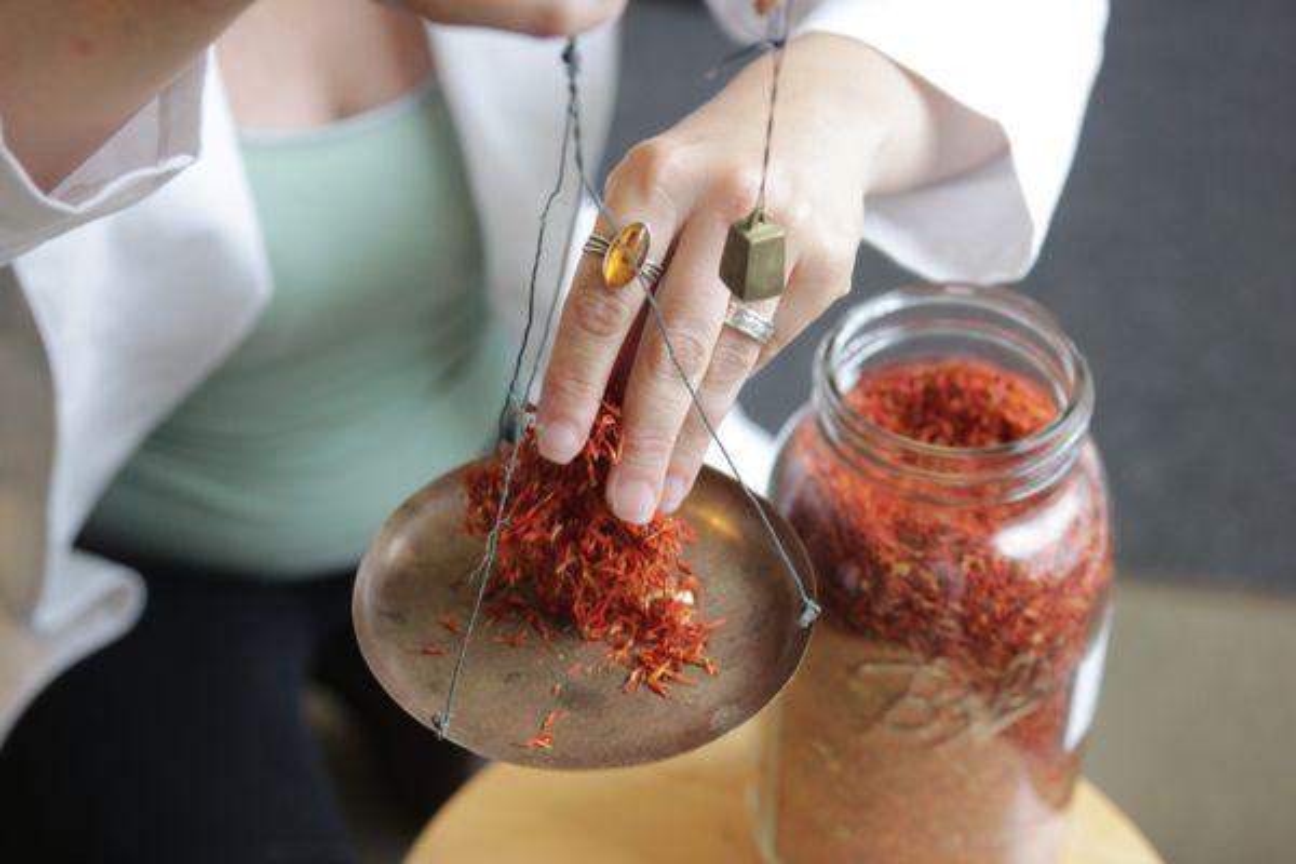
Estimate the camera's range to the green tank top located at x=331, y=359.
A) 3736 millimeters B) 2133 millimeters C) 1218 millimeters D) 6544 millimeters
C

